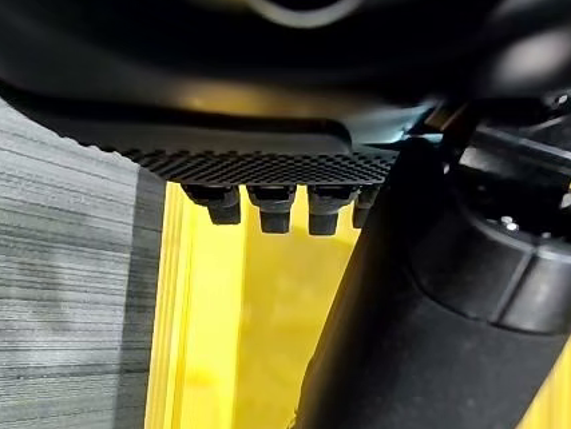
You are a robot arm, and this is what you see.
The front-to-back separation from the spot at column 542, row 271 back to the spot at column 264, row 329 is 46 cm.
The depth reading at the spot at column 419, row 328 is 6 cm.
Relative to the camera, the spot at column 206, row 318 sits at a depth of 46 cm.
